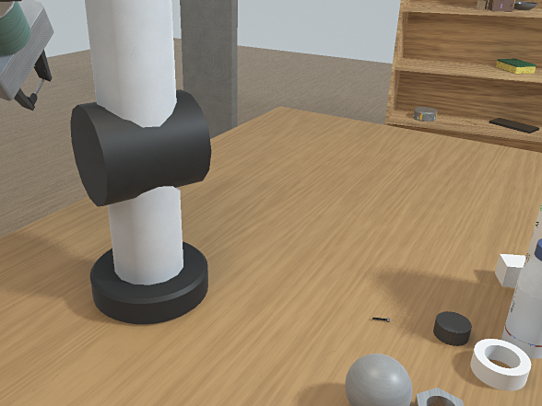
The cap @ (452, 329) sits fifty-six centimetres from the camera.
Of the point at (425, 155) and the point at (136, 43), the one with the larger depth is the point at (425, 155).
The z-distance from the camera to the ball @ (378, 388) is forty-four centimetres.
